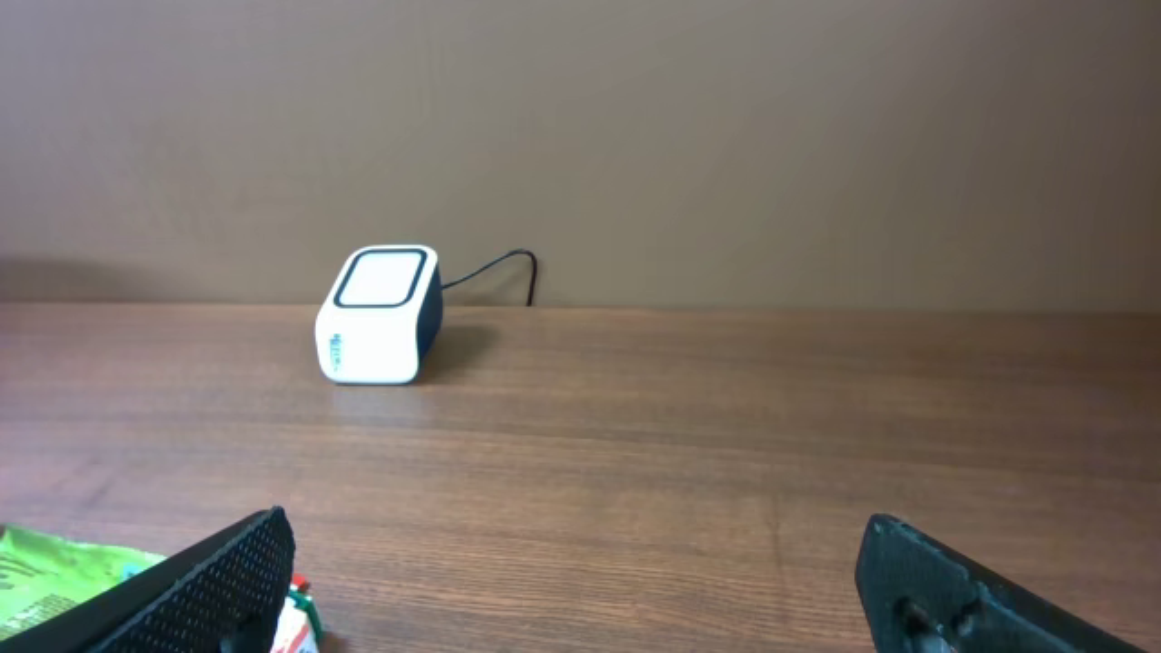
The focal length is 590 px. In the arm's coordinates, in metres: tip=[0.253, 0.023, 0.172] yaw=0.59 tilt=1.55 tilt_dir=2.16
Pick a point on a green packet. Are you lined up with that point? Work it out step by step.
Green packet: at (58, 572)
Where the gripper would land if it went straight down: below the picture
Error right in the picture ≈ -0.273 m
Error up in the picture ≈ 0.143 m
Picture right, in the arm's axes = (cos(yaw), sin(yaw)) = (cos(0.59), sin(0.59)) = (0.831, 0.556)
Picture up, in the arm's axes = (-sin(yaw), cos(yaw)) = (-0.556, 0.831)
Move = error right × picture right + error up × picture up = -0.273 × (0.831, 0.556) + 0.143 × (-0.556, 0.831) = (-0.306, -0.033) m
New position = tip + move = (0.253, 0.023) + (-0.306, -0.033) = (-0.053, -0.010) m
Distance to move = √((-0.306)² + (-0.033)²) = 0.308 m
Lined up (within 0.02 m)? 0.308 ≥ 0.02, so no
